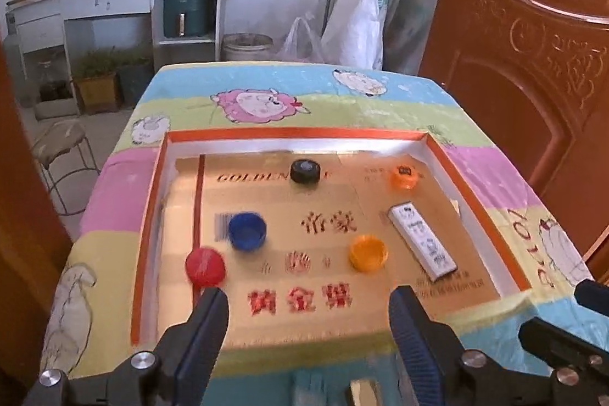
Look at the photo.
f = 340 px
Which piece, left or right, would the blue cap @ (245, 227) land in if the picture were sliced top to bottom at a point between the blue cap @ (245, 227) and the yellow cap @ (367, 254)?
=> left
In which direction, rightward or leftward from the camera, would a sideways sweep of the blue cap @ (245, 227) bring it into contact with the yellow cap @ (367, 254)?
=> rightward
